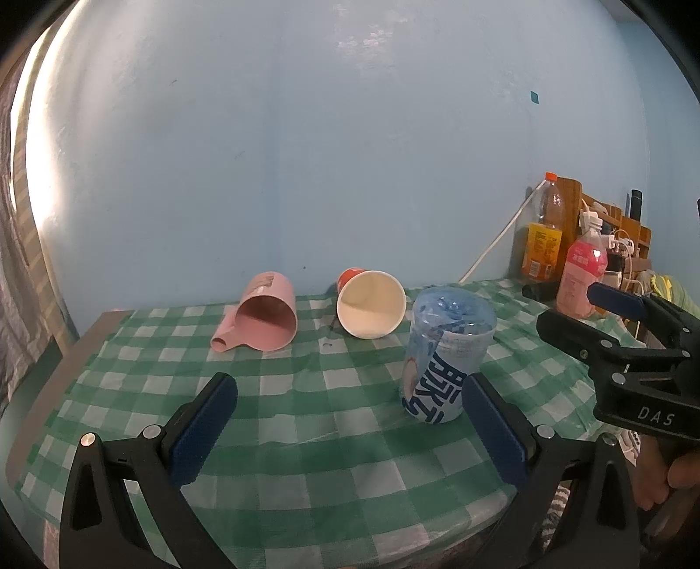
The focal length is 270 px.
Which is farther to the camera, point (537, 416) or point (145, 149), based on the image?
point (145, 149)

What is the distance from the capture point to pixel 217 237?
15.26 inches

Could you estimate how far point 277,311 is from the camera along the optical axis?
0.38 metres

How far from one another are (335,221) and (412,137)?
0.20 m

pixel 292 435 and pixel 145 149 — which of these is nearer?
pixel 292 435

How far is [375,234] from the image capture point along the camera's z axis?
45.4 centimetres

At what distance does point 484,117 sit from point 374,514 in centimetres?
63.1

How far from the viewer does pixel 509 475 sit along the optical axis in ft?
0.18

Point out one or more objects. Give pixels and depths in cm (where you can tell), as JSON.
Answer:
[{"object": "clear blue plastic cup", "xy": [446, 355]}, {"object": "red paper cup", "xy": [372, 304], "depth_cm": 39.3}, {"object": "green checked tablecloth", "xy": [306, 407], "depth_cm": 23.2}, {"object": "blue wall", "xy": [350, 153], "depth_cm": 38.8}, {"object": "pink mug", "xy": [263, 313], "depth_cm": 37.8}]

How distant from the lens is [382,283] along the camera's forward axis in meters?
0.35

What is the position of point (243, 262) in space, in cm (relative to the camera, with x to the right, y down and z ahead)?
(-17.0, -5.2, 41.6)

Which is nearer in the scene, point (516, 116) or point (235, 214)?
point (235, 214)

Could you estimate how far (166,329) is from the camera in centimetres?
32.9

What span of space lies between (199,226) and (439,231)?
1.393 feet

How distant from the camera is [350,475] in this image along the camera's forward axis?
0.17 meters

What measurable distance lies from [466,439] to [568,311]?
378mm

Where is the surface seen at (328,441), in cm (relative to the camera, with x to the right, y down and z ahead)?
(-1.6, 12.1, 19.7)

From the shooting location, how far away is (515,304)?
428mm
